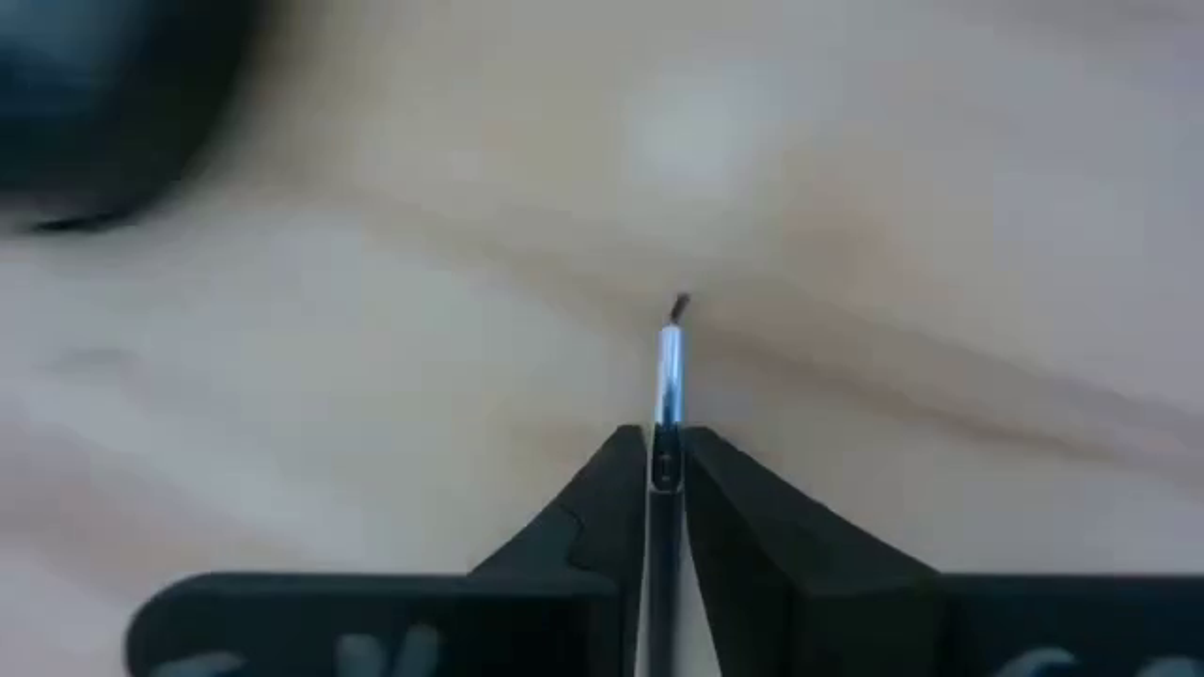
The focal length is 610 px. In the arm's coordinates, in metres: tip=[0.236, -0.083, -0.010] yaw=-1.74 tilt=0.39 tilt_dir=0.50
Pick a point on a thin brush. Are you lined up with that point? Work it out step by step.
Thin brush: at (666, 367)
Spot straight below the gripper: (671, 431)
Error right in the picture ≈ -0.001 m
Error up in the picture ≈ 0.013 m
Picture right, in the arm's axes = (cos(yaw), sin(yaw)) = (cos(-1.74), sin(-1.74)) = (-0.168, -0.986)
Picture up, in the arm's axes = (-sin(yaw), cos(yaw)) = (0.986, -0.168)
Move = error right × picture right + error up × picture up = -0.001 × (-0.168, -0.986) + 0.013 × (0.986, -0.168) = (0.013, -0.001) m
Goal = tip + move = (0.236, -0.083) + (0.013, -0.001) = (0.249, -0.084) m
Length of the move = √(0.013² + (-0.001)²) = 0.013 m
Lined up (within 0.02 m)? 0.013 < 0.02, so yes
